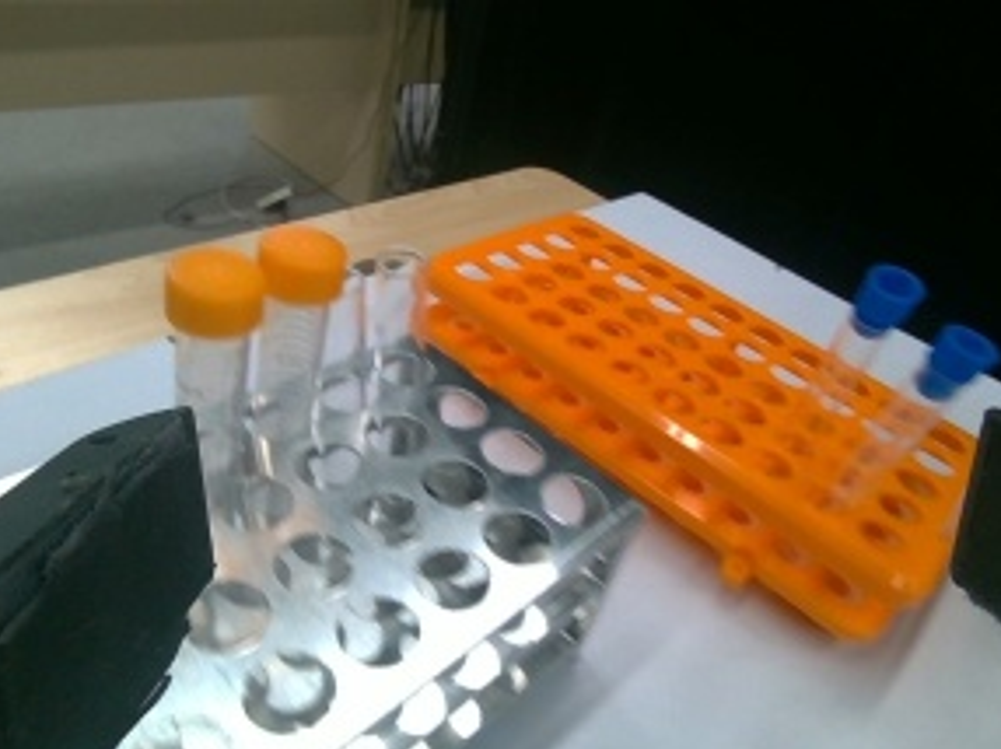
Rotate the picture 90 degrees clockwise. Does the orange cap located at (215, 278) end up above or below the blue-capped test tube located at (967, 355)? -> Above
If the frame were rotated by two half-turns, where would the blue-capped test tube sit relative to the orange cap located at (215, 278), left or right? -> Right
